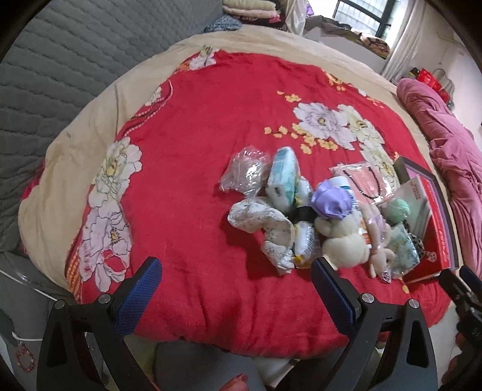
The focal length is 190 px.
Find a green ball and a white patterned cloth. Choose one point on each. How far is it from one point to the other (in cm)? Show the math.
Green ball: pixel (397, 210), depth ≈ 21.3 cm
White patterned cloth: pixel (250, 215), depth ≈ 17.6 cm
Difference in the image plane ≈ 24.0 cm
Depth difference = 21.3 - 17.6 = 3.7 cm
Total distance = √(difference in the image plane² + depth difference²) = √(24.0² + 3.7²) = 24.3 cm
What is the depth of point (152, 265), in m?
0.100
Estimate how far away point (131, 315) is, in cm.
6.8
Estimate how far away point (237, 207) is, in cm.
19.1
